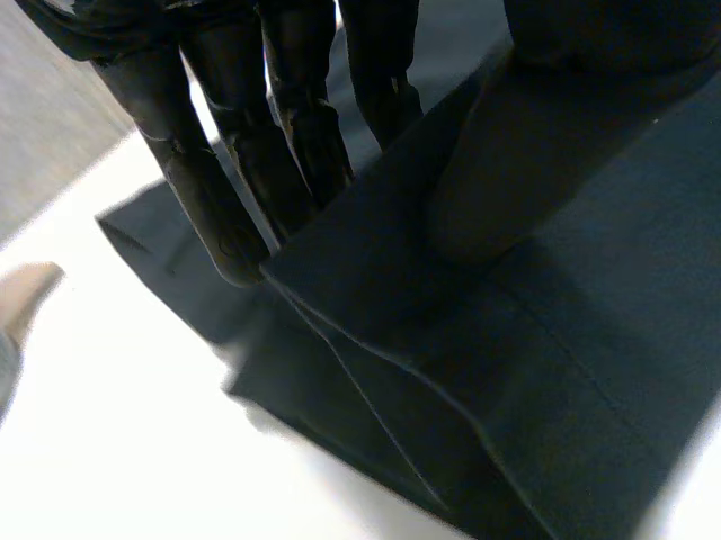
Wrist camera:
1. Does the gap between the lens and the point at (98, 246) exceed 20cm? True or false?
True
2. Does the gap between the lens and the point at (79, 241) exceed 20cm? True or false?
True
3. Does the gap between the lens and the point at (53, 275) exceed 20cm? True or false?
True
